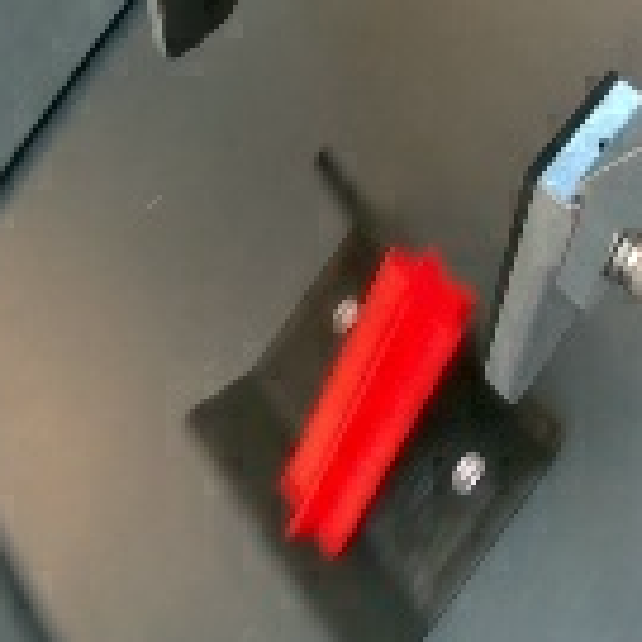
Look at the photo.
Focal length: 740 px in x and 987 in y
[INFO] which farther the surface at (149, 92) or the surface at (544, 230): the surface at (149, 92)
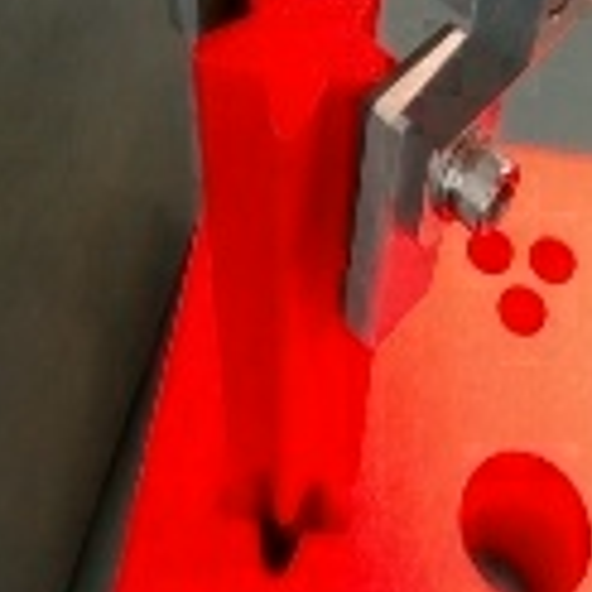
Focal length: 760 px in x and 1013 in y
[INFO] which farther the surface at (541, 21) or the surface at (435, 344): the surface at (435, 344)
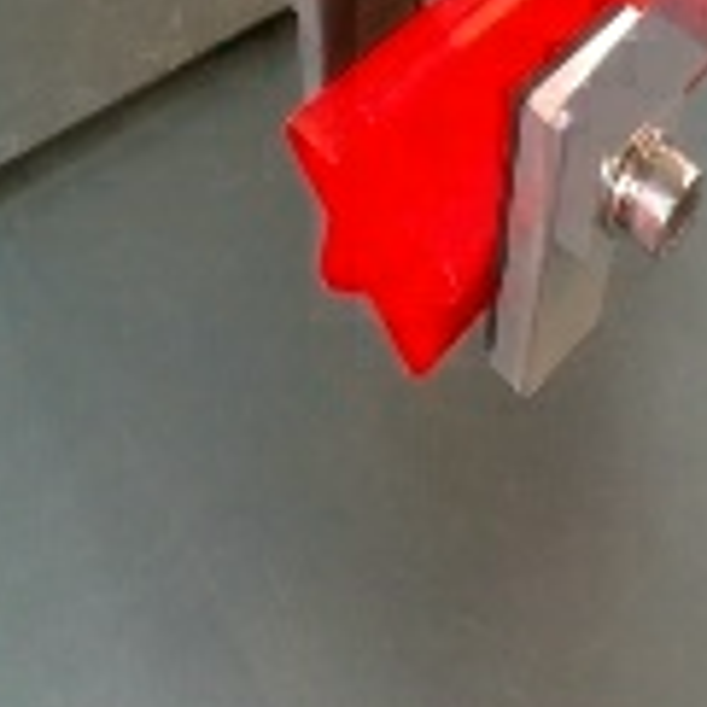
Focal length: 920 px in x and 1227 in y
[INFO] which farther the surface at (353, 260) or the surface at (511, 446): the surface at (511, 446)
